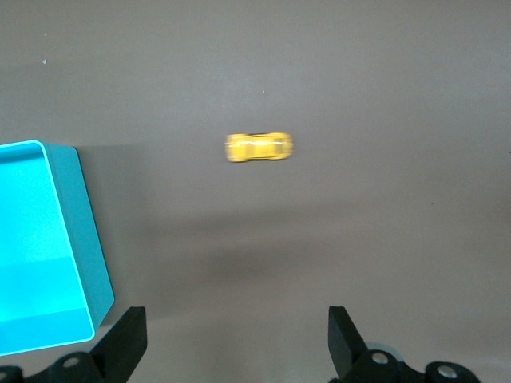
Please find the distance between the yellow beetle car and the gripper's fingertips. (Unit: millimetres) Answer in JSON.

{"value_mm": 413}

